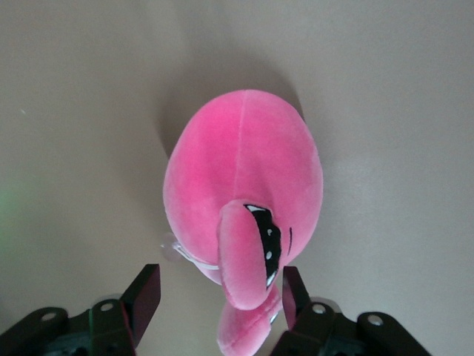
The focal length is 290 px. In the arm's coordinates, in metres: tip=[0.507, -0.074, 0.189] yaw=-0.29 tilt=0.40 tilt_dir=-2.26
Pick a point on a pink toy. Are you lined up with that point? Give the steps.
Pink toy: at (242, 193)
Where the gripper would land: (221, 289)
Error right in the picture ~ 0.006 m
Error up in the picture ~ 0.037 m
Picture right, in the arm's axes = (cos(yaw), sin(yaw)) = (cos(-0.29), sin(-0.29)) = (0.958, -0.286)
Picture up, in the arm's axes = (-sin(yaw), cos(yaw)) = (0.286, 0.958)
Move = error right * picture right + error up * picture up = 0.006 * (0.958, -0.286) + 0.037 * (0.286, 0.958) = (0.016, 0.034) m
New position = tip + move = (0.507, -0.074) + (0.016, 0.034) = (0.523, -0.040) m
Distance to move = sqrt(0.016**2 + 0.034**2) = 0.038 m
Lined up (within 0.02 m)? 0.038 >= 0.02, so no
